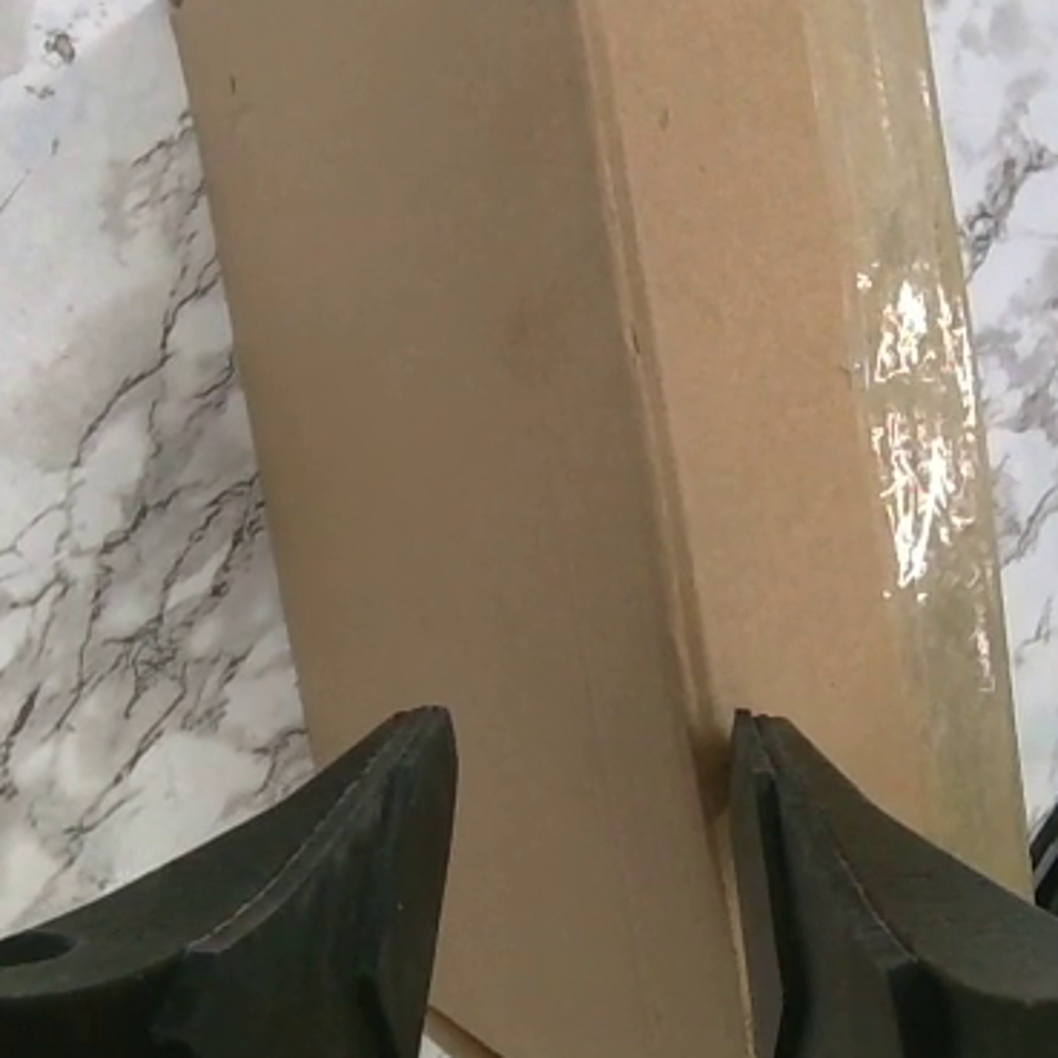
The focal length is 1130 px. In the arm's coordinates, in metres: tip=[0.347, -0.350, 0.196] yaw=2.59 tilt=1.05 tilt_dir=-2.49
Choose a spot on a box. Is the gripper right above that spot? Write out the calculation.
Box: pixel (577, 170)
Where the gripper would land: (262, 707)
Error right in the picture: about -0.005 m (measured parallel to the ground, though from here the point appears right of the landing spot)
Error up in the picture: about 0.075 m
Picture right, in the arm's axes = (cos(yaw), sin(yaw)) = (cos(2.59), sin(2.59)) = (-0.852, 0.524)
Picture up, in the arm's axes = (-sin(yaw), cos(yaw)) = (-0.524, -0.852)
Move = error right * picture right + error up * picture up = -0.005 * (-0.852, 0.524) + 0.075 * (-0.524, -0.852) = (-0.035, -0.067) m
New position = tip + move = (0.347, -0.350) + (-0.035, -0.067) = (0.312, -0.417) m
Distance to move = sqrt((-0.035)^2 + (-0.067)^2) = 0.076 m
Lined up (within 0.02 m)? 0.076 >= 0.02, so no
